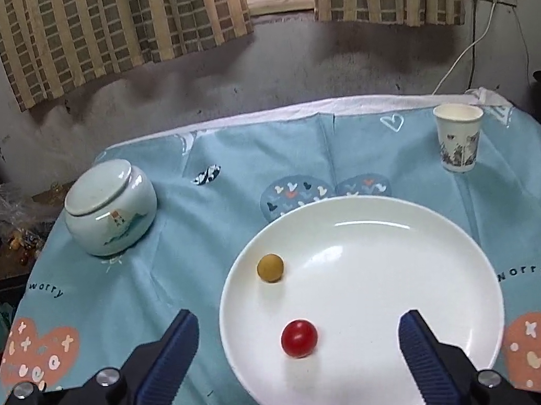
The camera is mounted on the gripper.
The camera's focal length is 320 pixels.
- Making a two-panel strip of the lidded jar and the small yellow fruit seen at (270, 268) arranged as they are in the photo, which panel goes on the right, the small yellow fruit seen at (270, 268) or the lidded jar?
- The small yellow fruit.
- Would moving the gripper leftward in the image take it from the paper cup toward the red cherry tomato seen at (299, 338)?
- Yes.
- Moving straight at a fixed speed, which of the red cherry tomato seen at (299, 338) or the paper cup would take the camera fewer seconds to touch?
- The red cherry tomato.
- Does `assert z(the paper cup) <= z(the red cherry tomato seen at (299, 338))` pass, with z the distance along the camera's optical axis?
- No.
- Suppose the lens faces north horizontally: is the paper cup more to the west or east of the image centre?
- East.
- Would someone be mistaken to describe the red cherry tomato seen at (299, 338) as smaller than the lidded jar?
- No.
